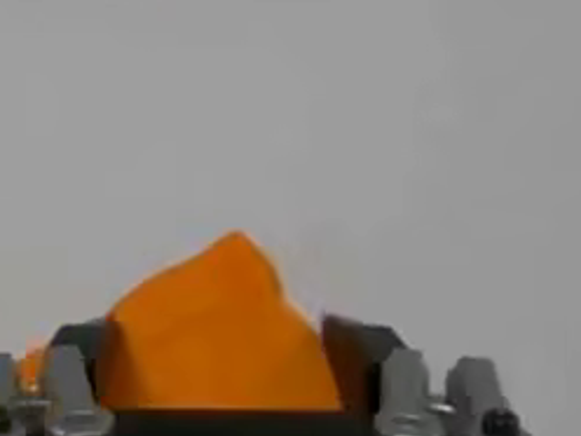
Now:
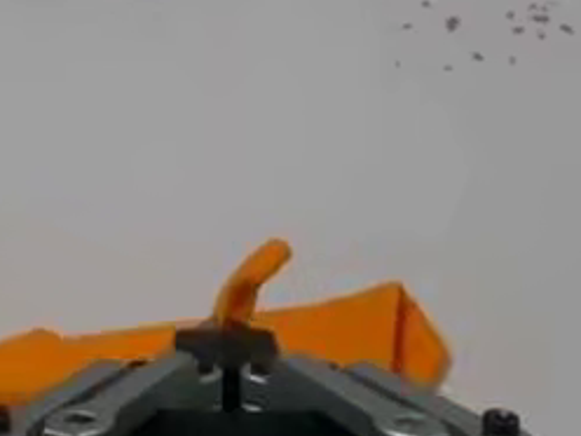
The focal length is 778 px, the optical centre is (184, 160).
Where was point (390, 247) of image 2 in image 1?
out of view
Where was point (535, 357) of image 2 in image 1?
out of view
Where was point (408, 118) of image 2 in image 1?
out of view
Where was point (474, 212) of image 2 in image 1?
out of view
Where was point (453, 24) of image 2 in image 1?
out of view
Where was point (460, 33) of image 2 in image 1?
out of view
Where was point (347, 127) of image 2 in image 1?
out of view
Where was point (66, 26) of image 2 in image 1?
[23, 89]
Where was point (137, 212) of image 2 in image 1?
out of view
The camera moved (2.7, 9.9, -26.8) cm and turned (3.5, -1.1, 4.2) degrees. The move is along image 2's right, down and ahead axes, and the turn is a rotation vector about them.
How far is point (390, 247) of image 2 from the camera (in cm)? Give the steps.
Match in image 1: out of view, so can't triangulate
Depth by eye ≈ 38.2 cm
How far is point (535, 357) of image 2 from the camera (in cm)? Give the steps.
Match in image 1: out of view, so can't triangulate
Depth by eye ≈ 32.3 cm
